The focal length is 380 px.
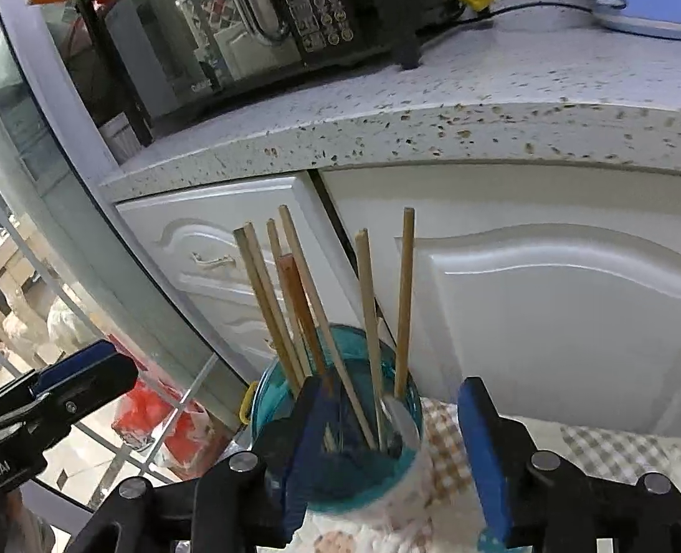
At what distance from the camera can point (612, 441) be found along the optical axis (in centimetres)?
24.1

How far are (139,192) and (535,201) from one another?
505 millimetres

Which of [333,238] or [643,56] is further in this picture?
[333,238]

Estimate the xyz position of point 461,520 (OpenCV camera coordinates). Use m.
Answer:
(0.092, 0.198, 0.253)

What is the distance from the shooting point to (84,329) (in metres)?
1.137

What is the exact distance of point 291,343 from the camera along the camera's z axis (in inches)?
10.41

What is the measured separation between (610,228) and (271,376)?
10.58 inches

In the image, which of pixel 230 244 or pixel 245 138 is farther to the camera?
pixel 230 244

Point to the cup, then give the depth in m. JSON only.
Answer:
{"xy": [339, 447], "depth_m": 0.248}

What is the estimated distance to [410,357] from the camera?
1.615 feet

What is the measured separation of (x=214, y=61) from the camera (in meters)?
0.406

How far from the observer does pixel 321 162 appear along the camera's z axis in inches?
11.70

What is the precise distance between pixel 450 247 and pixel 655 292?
0.186 m

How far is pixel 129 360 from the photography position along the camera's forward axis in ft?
0.519

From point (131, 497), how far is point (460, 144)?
0.241 meters

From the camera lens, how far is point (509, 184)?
9.68 inches

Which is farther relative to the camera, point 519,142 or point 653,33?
point 653,33

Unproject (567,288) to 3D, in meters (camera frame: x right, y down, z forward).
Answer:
(0.190, 0.009, 0.283)
